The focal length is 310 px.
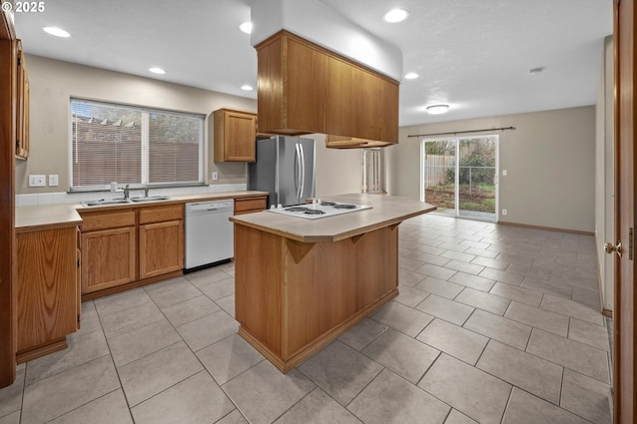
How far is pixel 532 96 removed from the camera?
5.06 m

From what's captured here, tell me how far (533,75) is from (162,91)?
4833mm

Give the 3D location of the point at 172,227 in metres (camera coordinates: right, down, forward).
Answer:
(-1.68, 0.18, 3.54)

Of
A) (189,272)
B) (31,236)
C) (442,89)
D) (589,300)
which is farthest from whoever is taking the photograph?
(442,89)

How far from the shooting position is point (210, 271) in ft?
12.5

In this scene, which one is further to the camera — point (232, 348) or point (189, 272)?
point (189, 272)

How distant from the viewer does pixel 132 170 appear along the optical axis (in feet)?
12.9

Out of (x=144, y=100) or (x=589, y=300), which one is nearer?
(x=589, y=300)

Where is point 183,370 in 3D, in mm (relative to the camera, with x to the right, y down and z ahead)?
(-854, 1002, 1949)

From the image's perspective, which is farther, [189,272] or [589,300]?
[189,272]

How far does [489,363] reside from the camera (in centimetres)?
201

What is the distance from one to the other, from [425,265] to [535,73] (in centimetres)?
278

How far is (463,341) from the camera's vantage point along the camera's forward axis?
7.44 ft

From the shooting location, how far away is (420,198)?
8.32 metres

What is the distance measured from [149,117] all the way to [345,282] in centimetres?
344

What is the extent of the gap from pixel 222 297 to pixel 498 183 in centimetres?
648

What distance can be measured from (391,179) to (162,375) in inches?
304

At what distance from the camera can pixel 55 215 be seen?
239 centimetres

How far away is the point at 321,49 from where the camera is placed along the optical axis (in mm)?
2451

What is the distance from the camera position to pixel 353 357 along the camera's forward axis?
81.7 inches

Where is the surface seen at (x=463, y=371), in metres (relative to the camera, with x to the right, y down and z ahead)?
(0.91, 1.00, 1.93)

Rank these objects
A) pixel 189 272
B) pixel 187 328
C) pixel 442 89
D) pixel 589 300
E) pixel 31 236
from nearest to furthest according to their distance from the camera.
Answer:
pixel 31 236 → pixel 187 328 → pixel 589 300 → pixel 189 272 → pixel 442 89

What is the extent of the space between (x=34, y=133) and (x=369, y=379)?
155 inches
